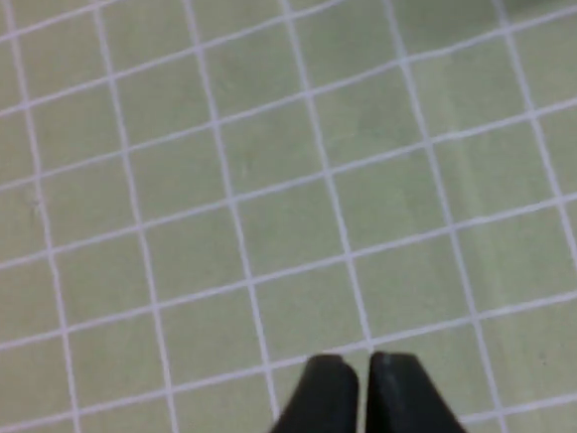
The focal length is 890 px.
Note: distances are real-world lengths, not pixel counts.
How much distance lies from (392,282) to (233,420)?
9.3cm

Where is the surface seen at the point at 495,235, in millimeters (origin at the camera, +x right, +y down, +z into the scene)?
(88, 8, 376)

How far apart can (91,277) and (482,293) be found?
0.606ft

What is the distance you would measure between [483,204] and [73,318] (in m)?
0.199

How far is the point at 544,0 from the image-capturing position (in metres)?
0.384

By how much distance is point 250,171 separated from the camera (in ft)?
1.365

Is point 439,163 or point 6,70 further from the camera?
point 6,70

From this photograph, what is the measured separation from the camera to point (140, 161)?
1.427 feet

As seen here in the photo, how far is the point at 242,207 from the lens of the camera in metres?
0.414

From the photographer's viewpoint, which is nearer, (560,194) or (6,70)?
(560,194)

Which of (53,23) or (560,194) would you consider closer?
(560,194)

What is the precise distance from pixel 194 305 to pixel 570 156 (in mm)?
180

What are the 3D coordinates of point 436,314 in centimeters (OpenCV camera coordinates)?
(6.3, 4.2, 37.9)

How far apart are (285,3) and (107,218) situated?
13.3 cm

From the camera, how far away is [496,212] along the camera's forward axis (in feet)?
1.237

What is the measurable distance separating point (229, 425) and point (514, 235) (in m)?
0.150

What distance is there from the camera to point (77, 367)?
42.9cm

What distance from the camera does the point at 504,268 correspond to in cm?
37.2

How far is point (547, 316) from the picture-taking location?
36.4 centimetres

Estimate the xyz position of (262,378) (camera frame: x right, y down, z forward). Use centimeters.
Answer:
(-1.1, 7.2, 39.9)

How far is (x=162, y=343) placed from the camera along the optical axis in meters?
0.417
